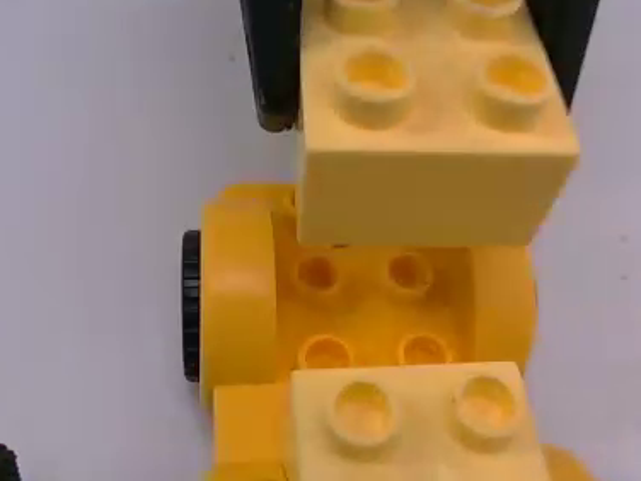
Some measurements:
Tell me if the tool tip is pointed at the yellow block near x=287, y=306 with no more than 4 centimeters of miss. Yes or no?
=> yes
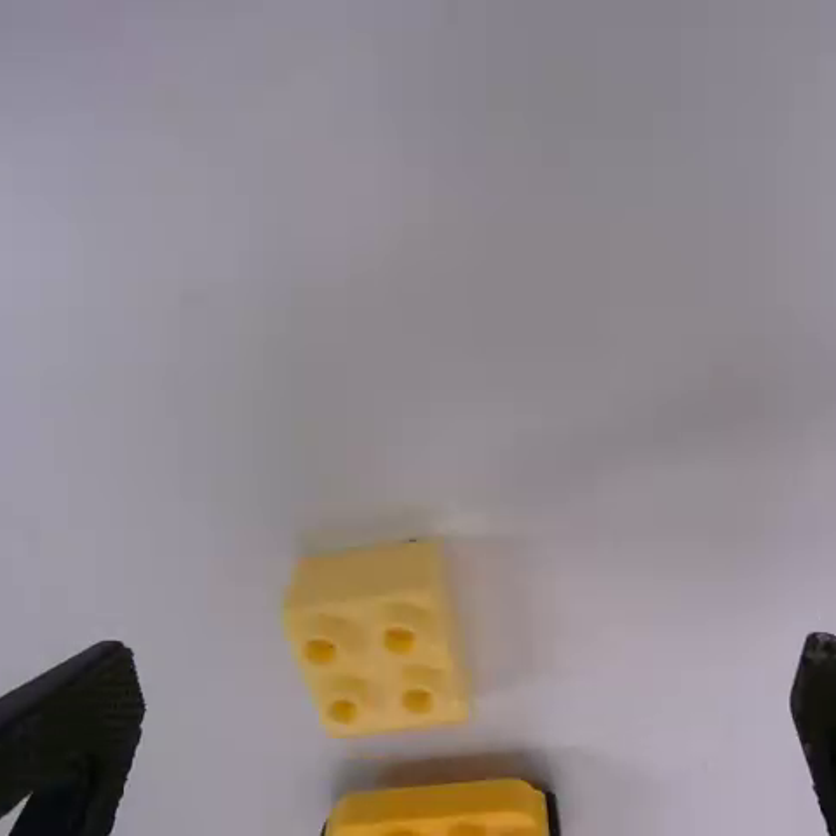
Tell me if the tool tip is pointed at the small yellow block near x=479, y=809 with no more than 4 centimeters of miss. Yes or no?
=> no
